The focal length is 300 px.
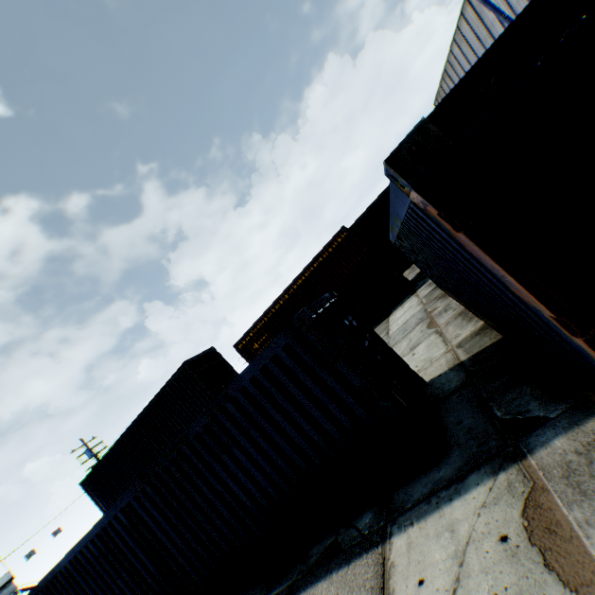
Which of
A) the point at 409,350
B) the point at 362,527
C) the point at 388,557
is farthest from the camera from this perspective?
the point at 409,350

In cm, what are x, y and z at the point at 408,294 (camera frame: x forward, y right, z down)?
(1883, 689, -17)

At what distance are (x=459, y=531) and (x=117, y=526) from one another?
24.0 ft

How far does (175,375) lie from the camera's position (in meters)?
15.5

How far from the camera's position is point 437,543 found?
11.1 feet

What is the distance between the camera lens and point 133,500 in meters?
6.56

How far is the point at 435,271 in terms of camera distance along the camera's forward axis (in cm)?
656

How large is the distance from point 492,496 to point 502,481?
0.20 meters

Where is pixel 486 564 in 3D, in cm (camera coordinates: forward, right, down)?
(280, 176, 248)

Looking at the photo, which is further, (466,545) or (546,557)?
(466,545)

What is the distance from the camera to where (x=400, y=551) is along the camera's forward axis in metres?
3.68

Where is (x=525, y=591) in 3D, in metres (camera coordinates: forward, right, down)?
(2.41, 1.83, 2.36)

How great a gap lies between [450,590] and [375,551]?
4.45 ft

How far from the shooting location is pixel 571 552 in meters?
2.37

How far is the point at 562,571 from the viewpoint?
2327 millimetres

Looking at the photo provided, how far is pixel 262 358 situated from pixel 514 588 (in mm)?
3814

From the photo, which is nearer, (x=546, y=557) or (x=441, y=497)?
(x=546, y=557)

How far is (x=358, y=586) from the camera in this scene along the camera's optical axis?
375 cm

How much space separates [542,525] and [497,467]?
88cm

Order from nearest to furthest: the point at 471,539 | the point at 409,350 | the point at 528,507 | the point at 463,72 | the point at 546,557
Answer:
the point at 546,557 < the point at 528,507 < the point at 471,539 < the point at 409,350 < the point at 463,72

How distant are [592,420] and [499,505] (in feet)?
4.25

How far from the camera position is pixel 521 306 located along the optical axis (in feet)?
6.99

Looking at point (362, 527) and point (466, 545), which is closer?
point (466, 545)
